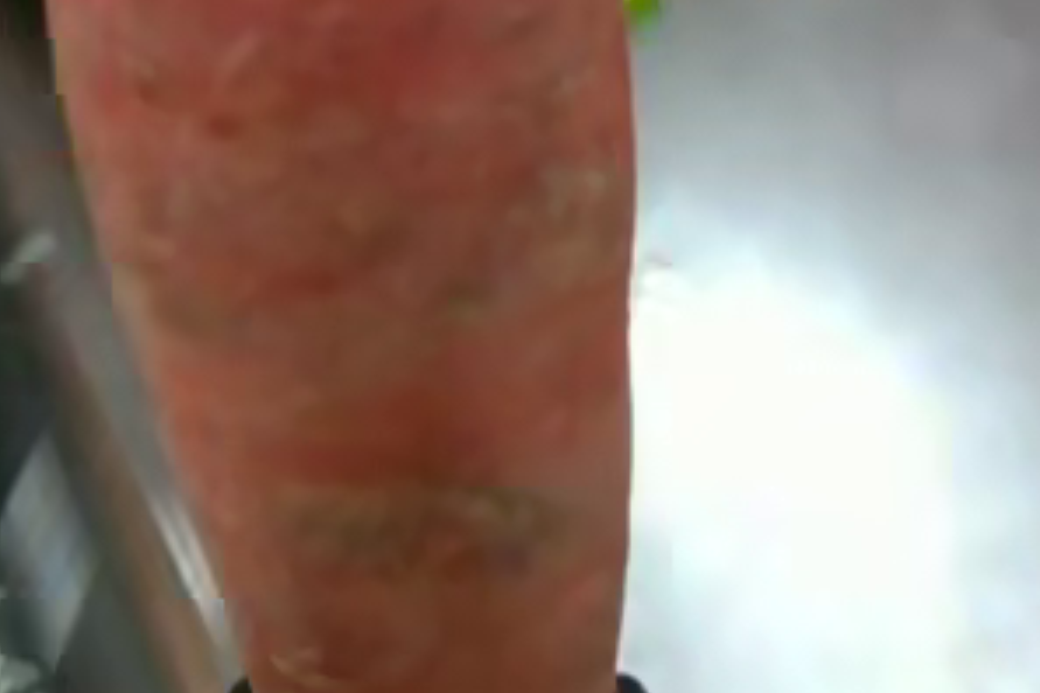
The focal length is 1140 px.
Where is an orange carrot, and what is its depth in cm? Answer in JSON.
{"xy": [344, 334], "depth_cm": 5.7}
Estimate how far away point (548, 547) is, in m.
0.067
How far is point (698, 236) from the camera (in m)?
0.138
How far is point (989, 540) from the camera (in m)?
0.157
